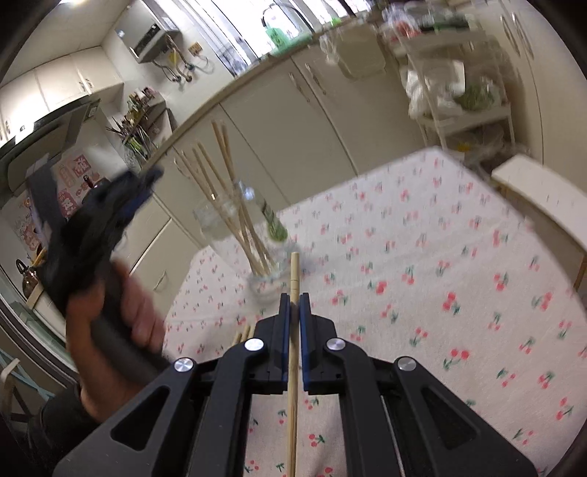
Seen from the camera, the surface at x=257, y=138 lies at a depth of 90.9 cm.
Between the surface at x=438, y=179 and the surface at x=122, y=200, the one closer to the camera is the surface at x=122, y=200.
The straight-line distance between the surface at x=186, y=88 and the surface at x=257, y=138 is 92.9 cm.
The actual distance between the surface at x=264, y=88 and the surface at x=358, y=319 is close to 91.5 cm.
The distance between the lens and the surface at x=358, y=319 is 17.0 cm.
The distance separating the surface at x=438, y=179 and the surface at x=122, y=200 is roughly 33.2 cm.
